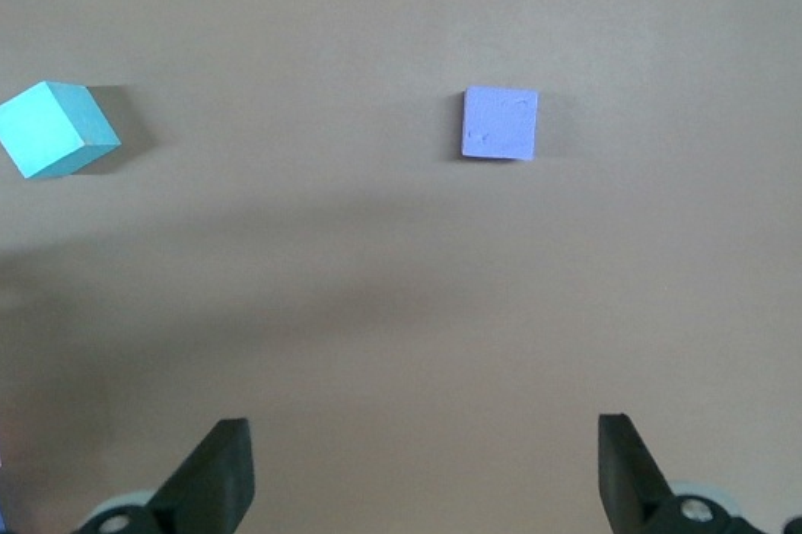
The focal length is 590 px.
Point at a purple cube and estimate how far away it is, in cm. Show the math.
Position in the image: (498, 123)
Opposite edges: (462, 121), (536, 126)
Span in the image = √((536 − 462)² + (126 − 121)²) = 74 px
True span ≈ 6.4 cm
Distance = focal length × true span / span in the image = 590 × 6.4 / 74 = 51.0 cm
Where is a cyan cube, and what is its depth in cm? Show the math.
Position in the image: (49, 127)
Opposite edges: (29, 88), (77, 171)
Span in the image = √((77 − 29)² + (171 − 88)²) = 96 px
True span ≈ 8.2 cm
Distance = focal length × true span / span in the image = 590 × 8.2 / 96 = 50.4 cm
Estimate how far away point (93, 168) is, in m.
0.550
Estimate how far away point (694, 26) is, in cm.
56.1
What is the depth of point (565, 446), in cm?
60.8
